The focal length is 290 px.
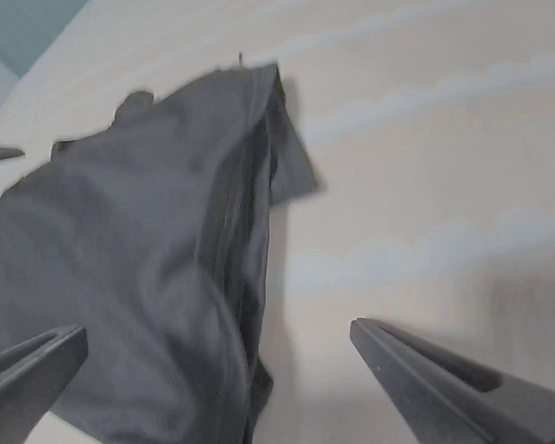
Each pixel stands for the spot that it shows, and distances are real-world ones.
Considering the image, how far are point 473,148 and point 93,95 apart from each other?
39.1 centimetres

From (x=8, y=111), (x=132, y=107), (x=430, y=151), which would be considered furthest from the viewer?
(x=8, y=111)

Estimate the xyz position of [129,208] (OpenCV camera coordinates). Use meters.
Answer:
(-0.076, -0.006, 0.138)

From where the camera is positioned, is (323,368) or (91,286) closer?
(323,368)

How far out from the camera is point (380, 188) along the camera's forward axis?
0.421 feet

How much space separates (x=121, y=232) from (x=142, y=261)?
2.4 cm

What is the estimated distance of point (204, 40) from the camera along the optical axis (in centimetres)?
24.7

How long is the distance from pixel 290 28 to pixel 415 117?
0.431 ft

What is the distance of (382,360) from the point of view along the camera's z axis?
0.271 ft

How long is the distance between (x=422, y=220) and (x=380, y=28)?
0.134 meters

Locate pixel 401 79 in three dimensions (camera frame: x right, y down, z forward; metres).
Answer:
(0.071, -0.074, 0.147)

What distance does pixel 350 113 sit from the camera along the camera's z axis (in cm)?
15.0

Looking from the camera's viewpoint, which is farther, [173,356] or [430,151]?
[430,151]

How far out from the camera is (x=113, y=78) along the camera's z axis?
0.976ft

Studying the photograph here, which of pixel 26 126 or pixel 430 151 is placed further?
pixel 26 126

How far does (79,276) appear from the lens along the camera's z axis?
137 mm

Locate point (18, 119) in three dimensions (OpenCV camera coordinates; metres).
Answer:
(-0.553, -0.212, 0.447)

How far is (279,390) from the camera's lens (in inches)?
4.23

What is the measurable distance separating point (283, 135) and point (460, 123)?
8.7cm

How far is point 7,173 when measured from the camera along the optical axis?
330 millimetres

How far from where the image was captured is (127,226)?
0.134m

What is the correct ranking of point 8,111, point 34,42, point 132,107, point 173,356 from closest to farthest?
point 173,356 → point 132,107 → point 8,111 → point 34,42

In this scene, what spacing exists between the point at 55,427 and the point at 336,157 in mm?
218
